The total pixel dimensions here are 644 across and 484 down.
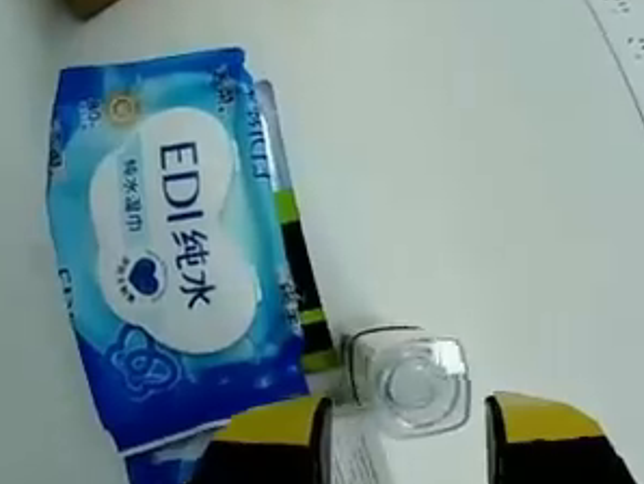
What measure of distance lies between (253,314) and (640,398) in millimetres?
250

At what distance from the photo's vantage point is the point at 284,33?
25.4cm

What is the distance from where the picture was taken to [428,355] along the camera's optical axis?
120mm

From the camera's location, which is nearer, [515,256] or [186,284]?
[186,284]

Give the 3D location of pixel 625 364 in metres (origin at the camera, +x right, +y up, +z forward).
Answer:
(0.189, -0.084, 0.237)

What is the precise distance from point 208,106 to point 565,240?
0.700ft

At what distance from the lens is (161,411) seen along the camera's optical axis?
0.607ft

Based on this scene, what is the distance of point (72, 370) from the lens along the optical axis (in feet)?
0.743

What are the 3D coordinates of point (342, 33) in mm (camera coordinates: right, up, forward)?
(9, 126, 256)

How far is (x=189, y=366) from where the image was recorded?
0.626 ft

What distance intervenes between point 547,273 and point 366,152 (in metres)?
0.127

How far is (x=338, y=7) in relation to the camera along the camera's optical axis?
0.258 meters

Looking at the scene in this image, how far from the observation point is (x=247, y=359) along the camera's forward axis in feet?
0.636

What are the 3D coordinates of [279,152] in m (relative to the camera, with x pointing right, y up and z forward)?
(-0.024, 0.048, 0.245)

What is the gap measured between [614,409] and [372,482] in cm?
17.8

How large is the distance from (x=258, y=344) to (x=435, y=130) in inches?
6.04

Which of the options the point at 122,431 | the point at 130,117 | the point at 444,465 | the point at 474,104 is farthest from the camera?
the point at 474,104

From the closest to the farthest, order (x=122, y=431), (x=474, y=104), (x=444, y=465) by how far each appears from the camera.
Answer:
(x=122, y=431)
(x=444, y=465)
(x=474, y=104)

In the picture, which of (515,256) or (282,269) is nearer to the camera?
(282,269)

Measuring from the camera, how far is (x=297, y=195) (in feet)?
0.797

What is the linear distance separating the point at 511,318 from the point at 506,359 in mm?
24

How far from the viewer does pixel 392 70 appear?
0.254 metres
